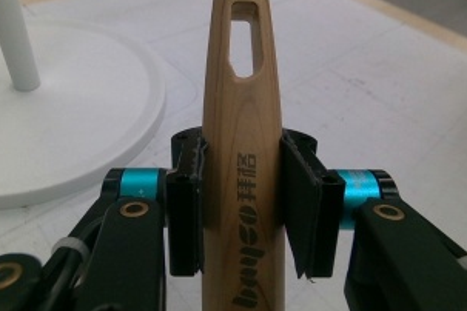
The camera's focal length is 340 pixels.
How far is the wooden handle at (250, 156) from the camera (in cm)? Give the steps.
Real span ≈ 1.8 cm
Endpoints: (207, 156), (279, 156)
Span in pixels = 279 − 207 = 72 px
Distance from the camera = focal length × real span / span in pixels = 340 × 1.8 / 72 = 8.5 cm
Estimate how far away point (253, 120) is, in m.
0.082
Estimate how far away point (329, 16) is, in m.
0.435
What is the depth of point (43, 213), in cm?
19.6
